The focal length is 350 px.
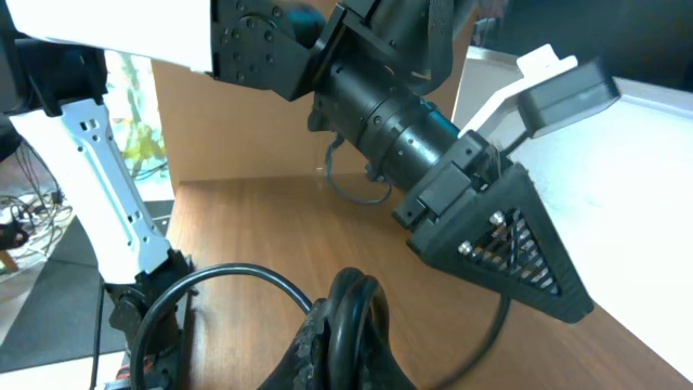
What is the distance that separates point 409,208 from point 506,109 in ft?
0.28

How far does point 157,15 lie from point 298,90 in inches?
4.37

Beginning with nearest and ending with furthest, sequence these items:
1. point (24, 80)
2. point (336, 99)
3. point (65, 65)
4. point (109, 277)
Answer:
1. point (336, 99)
2. point (24, 80)
3. point (65, 65)
4. point (109, 277)

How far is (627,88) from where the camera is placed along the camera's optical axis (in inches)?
24.38

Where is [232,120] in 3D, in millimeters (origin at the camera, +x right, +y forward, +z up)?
(-289, 910, 188)

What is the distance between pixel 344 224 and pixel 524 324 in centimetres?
42.0

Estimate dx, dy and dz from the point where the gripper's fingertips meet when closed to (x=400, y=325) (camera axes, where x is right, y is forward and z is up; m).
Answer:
(0.094, 0.492, -0.186)

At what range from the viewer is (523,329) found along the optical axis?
0.60 metres

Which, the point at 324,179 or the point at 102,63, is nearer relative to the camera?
the point at 102,63

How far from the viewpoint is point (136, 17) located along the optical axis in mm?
241

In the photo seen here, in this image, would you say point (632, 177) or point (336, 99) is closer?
point (336, 99)

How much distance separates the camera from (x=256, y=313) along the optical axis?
584 millimetres

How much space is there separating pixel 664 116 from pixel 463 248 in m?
0.62

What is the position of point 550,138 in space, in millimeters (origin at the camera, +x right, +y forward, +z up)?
(453, 765, 121)

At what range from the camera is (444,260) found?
6.86 inches

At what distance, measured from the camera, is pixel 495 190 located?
0.528 ft

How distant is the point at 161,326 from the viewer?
458 mm

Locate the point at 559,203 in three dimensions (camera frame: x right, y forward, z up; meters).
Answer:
(0.463, 0.750, -0.021)

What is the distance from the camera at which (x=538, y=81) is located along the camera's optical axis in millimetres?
187

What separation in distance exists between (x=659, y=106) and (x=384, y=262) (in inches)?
21.24

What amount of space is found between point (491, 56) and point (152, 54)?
936 mm

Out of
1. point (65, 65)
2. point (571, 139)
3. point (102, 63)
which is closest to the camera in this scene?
point (65, 65)

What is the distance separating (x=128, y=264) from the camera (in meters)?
0.38

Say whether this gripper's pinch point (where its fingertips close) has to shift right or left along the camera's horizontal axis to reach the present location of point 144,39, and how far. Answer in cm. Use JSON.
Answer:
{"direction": "left", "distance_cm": 14.0}

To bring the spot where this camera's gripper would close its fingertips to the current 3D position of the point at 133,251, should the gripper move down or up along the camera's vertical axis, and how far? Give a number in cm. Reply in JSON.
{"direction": "down", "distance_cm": 2.9}

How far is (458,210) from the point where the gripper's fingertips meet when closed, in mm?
95

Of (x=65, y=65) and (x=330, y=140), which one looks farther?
(x=330, y=140)
